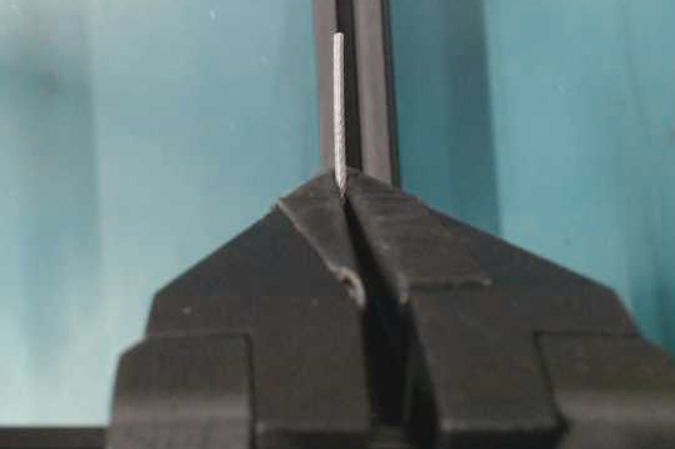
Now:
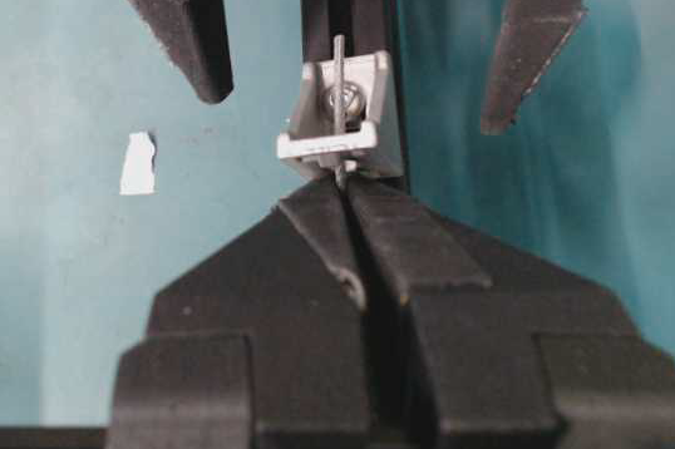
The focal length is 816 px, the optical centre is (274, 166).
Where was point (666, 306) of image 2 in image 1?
[582, 14]
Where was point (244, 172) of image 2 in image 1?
out of view
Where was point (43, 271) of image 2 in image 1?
[84, 6]
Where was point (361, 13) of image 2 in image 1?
out of view
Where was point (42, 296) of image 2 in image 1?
[84, 26]
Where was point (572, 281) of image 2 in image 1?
on the gripper
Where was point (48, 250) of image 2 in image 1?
out of view
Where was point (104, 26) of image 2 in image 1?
out of view
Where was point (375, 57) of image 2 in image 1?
out of view
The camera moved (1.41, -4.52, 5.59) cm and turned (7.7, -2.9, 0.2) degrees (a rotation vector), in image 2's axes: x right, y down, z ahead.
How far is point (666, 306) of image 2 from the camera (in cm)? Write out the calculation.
Match in image 1: (582, 14)
Lens distortion: small
Corrected for the turn = (582, 14) rotated by (-7.7, 2.9, -0.2) degrees = (624, 122)
Shift in y = 122 − 306 = -184 px
Pixels from centre = 122 − 166 = -44 px
Depth = (focal length × move down − pixels from centre × move ahead) / shift = (816 × (-4.52) − (-44) × 5.59) / (-184) = (-3688.32 − (-245.96)) / (-184) = -3442.36 / (-184) = 18.7 cm
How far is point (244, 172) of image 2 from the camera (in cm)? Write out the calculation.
Match in image 1: out of view, so can't triangulate
Depth ≈ 21.8 cm
